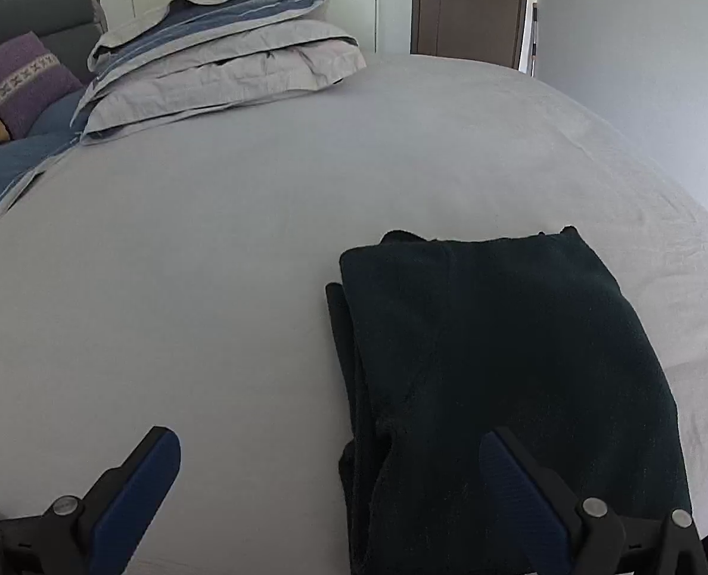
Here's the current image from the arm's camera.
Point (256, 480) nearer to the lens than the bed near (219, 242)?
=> yes
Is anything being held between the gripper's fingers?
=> No, nothing is held between the gripper's fingers.
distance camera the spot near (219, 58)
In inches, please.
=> approx. 26.6in
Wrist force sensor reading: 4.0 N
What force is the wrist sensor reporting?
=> 4.0 N
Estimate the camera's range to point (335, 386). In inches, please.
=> approx. 9.2in
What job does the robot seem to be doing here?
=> Folding or handling laundry
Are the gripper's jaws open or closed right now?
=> The gripper is open.
